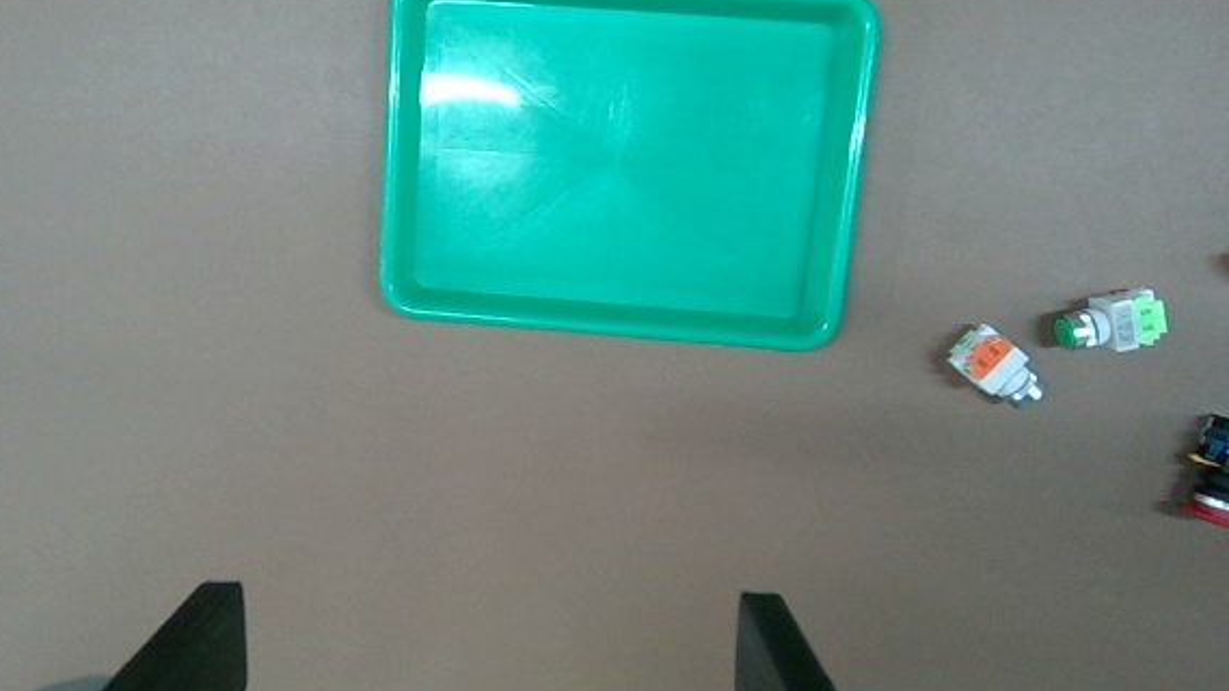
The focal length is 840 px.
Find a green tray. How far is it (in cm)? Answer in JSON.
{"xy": [625, 322], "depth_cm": 61.8}
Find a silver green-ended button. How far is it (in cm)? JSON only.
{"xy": [1111, 327], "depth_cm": 58.9}
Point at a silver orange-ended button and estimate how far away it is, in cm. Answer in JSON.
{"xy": [992, 363], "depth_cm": 59.9}
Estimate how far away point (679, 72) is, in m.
0.60
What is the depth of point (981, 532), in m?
0.65
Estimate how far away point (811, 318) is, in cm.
61.2
